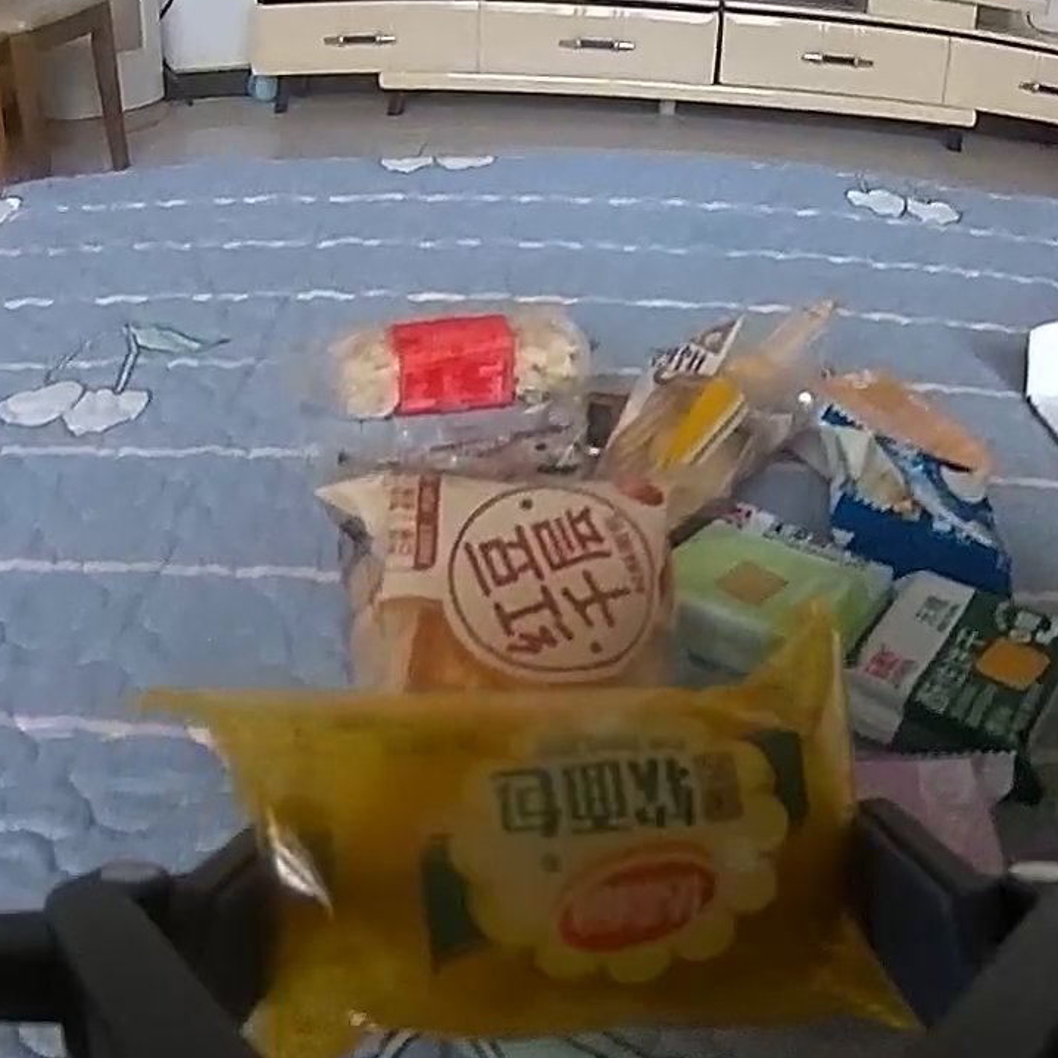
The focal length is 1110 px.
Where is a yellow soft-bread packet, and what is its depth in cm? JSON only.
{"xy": [599, 855], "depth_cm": 12.4}
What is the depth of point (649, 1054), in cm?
18.4
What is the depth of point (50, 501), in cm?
31.9
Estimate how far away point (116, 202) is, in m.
0.54
